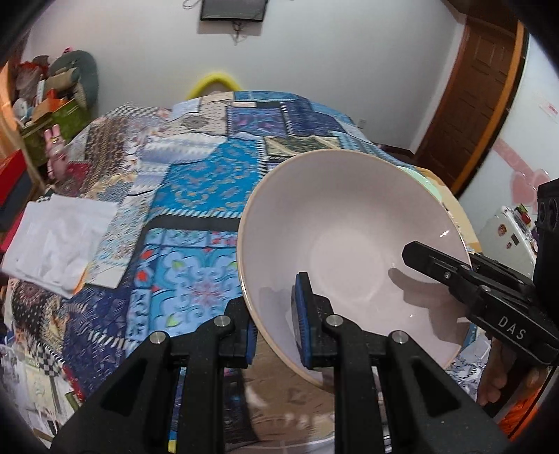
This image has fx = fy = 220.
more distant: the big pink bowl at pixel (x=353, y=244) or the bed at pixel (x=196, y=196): bed
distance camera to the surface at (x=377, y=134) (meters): 1.852
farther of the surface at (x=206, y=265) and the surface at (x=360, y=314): surface at (x=206, y=265)
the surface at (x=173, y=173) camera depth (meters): 0.470
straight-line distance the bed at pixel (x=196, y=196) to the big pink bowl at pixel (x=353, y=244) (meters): 0.273
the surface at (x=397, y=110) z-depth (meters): 1.647
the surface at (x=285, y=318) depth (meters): 0.097
